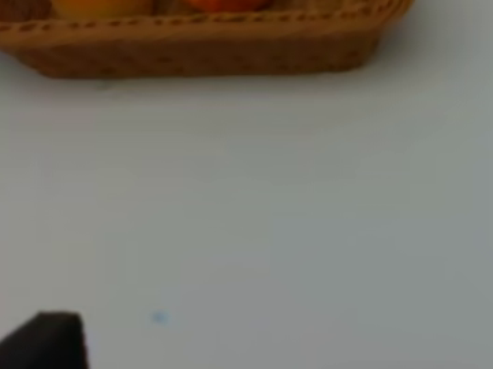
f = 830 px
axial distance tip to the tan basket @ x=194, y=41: 40.0 centimeters.
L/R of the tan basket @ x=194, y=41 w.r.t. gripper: Left.
